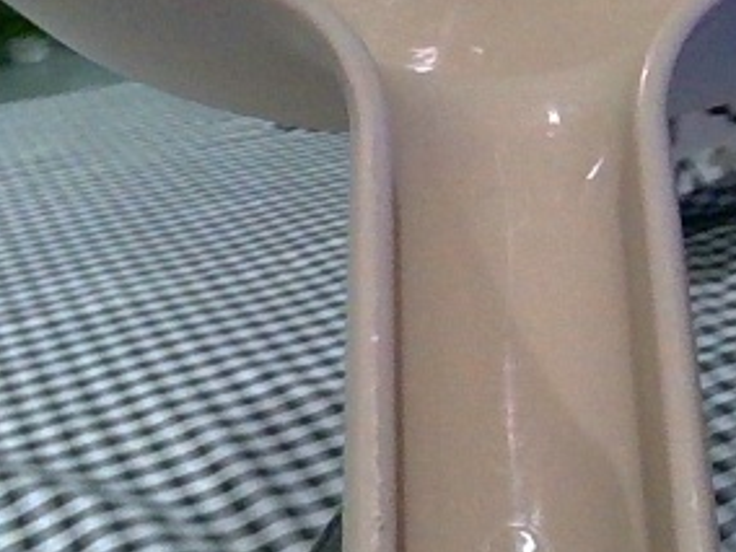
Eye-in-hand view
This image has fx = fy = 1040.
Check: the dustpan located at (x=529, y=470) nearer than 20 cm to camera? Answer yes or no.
yes
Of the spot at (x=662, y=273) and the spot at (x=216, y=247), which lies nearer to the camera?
the spot at (x=662, y=273)
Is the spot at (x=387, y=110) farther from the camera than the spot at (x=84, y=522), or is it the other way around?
the spot at (x=84, y=522)
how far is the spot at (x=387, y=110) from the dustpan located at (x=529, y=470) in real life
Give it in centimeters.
~3.6 cm
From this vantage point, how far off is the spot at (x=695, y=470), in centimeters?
~7.8 cm
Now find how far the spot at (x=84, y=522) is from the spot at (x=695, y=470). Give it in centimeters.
~50.3 cm
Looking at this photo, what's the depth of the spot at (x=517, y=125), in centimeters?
~11.0 cm
